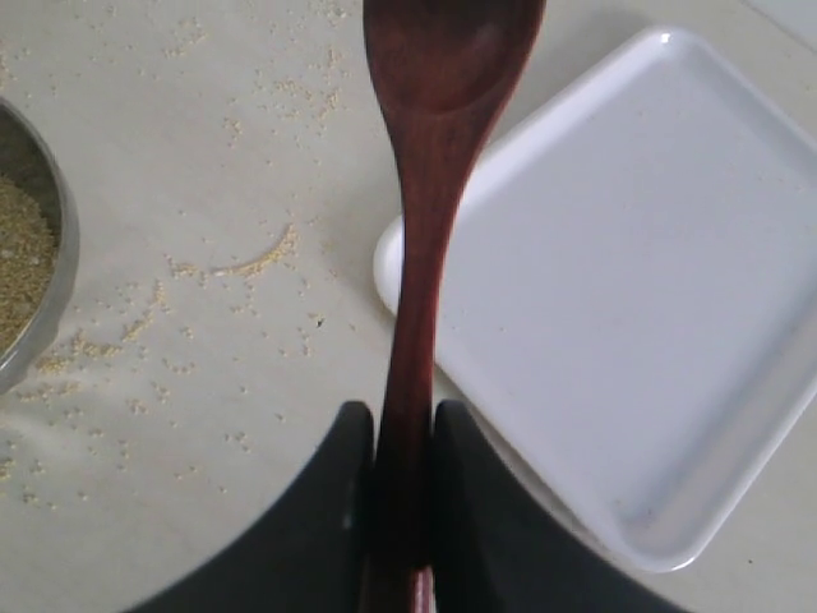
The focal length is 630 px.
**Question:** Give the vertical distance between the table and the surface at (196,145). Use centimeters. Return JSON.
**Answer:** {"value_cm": 0.0}

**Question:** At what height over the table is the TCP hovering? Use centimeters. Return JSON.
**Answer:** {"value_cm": 15.5}

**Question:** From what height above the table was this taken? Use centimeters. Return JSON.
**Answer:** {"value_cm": 27.6}

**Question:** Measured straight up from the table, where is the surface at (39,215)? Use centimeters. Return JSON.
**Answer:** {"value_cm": 3.4}

